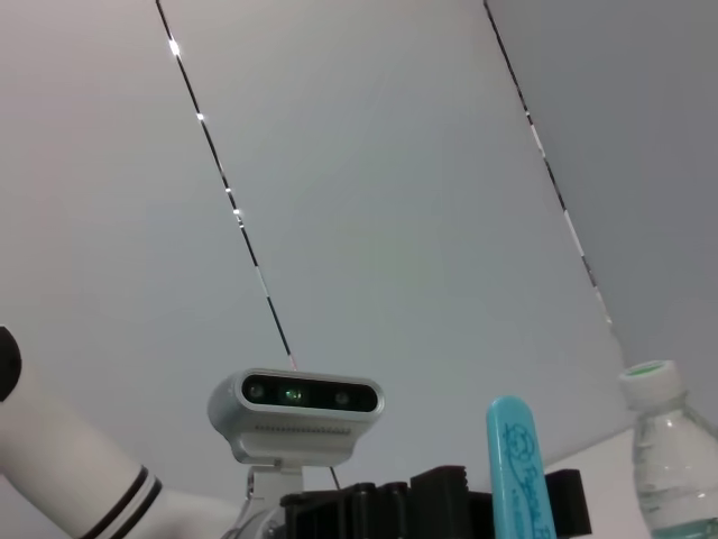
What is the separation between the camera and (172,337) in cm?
79.0

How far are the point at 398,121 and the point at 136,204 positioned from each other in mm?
334

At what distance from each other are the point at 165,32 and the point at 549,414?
2.177 ft

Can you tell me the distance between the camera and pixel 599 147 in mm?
776

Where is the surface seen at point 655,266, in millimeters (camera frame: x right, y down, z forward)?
(320, -5, 759)

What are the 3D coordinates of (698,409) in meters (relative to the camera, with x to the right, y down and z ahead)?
(0.376, 0.156, 0.778)

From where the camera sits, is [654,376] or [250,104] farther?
[250,104]

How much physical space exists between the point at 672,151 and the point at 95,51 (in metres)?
0.641

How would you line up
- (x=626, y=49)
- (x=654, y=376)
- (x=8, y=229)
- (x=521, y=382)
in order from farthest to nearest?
1. (x=521, y=382)
2. (x=8, y=229)
3. (x=626, y=49)
4. (x=654, y=376)

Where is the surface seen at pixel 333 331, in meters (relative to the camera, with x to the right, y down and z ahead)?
(-0.040, 0.073, 0.824)

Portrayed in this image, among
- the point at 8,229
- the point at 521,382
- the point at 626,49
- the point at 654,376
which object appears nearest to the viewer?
the point at 654,376

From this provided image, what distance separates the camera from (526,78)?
86.7cm

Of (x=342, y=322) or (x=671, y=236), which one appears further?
(x=342, y=322)

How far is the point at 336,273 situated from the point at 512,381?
0.856ft

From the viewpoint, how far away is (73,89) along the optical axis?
0.789m

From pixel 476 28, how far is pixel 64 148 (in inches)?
20.79

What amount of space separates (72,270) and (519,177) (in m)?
0.555

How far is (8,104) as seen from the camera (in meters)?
0.773

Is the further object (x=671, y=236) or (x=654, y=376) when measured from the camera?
(x=671, y=236)

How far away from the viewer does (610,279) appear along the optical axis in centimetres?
85.2

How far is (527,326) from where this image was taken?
868 millimetres

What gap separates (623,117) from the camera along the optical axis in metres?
0.718

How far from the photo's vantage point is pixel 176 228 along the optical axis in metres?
0.799
